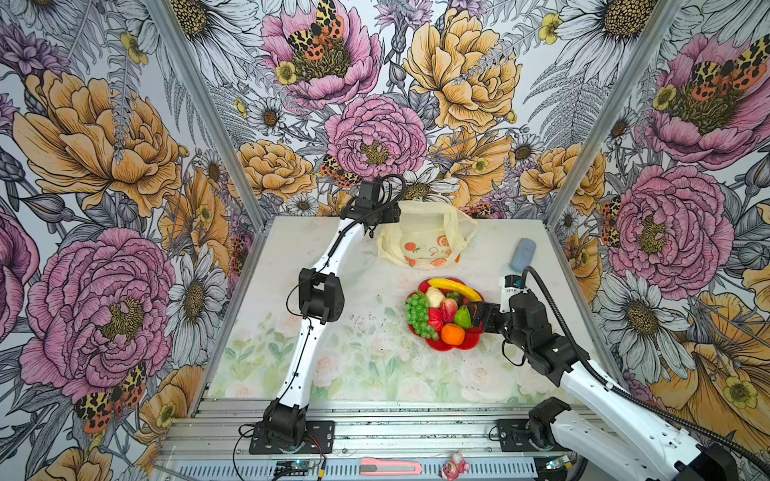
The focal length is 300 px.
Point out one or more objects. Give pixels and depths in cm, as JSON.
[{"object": "orange fake tangerine", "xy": [452, 333], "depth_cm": 87.6}, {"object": "green fake grapes", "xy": [417, 305], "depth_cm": 89.0}, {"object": "red fake cabbage", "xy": [435, 319], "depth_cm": 89.4}, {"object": "small pink figurine", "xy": [456, 466], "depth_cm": 69.3}, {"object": "pink utility knife", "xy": [369, 466], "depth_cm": 70.8}]
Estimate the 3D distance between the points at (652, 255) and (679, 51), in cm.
48.8
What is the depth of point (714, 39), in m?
0.639
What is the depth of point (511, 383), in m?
0.847
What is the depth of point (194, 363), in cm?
86.4
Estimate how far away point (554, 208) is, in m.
1.218
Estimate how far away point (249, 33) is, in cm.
77.7
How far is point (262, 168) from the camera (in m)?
1.087
